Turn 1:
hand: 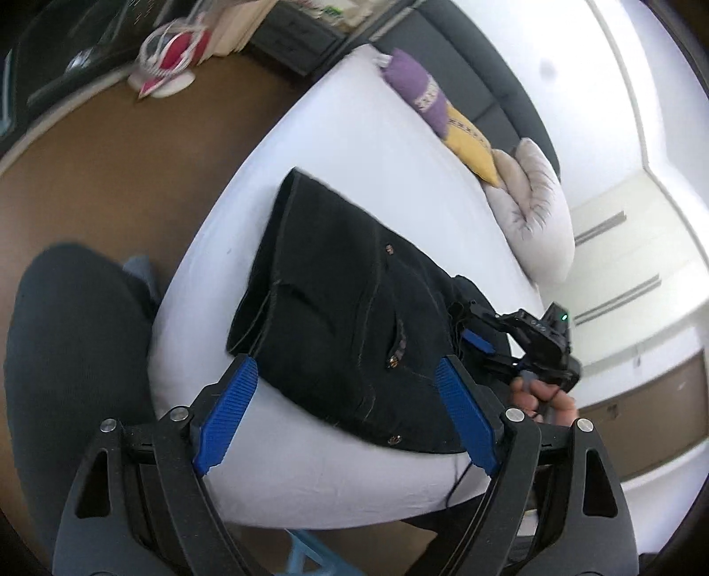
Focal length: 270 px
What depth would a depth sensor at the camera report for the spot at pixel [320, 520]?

16.5 centimetres

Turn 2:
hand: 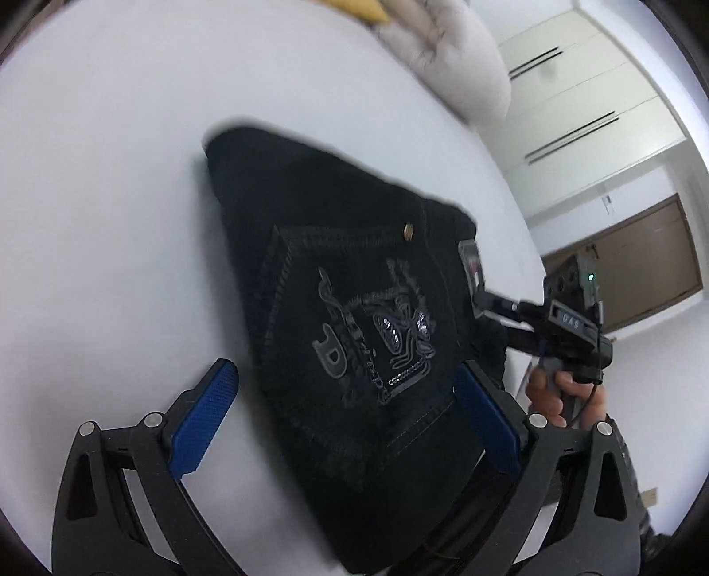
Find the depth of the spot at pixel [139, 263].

14.6 centimetres

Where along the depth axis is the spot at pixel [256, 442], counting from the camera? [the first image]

16.4 centimetres

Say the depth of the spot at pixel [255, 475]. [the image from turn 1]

15.2 centimetres

